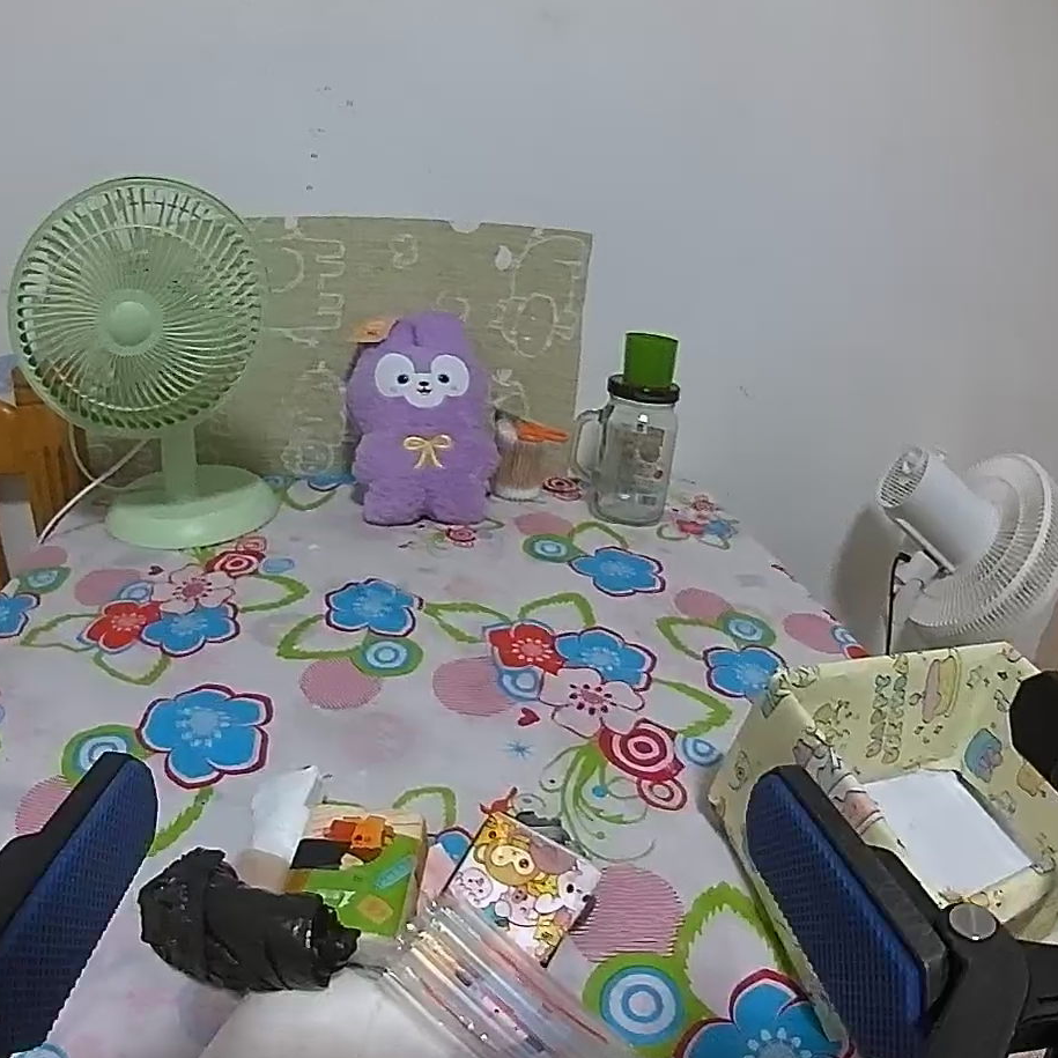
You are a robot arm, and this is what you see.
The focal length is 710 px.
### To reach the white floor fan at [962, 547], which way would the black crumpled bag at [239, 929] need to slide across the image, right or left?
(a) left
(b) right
b

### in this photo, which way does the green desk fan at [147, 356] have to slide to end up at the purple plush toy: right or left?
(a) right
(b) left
a

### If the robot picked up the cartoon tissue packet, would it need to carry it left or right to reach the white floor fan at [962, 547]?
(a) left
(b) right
b

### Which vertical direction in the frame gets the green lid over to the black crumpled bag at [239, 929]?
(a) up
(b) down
b

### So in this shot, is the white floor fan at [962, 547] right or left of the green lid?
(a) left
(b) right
b

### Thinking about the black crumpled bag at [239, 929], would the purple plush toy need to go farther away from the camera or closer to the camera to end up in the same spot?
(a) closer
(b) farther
a

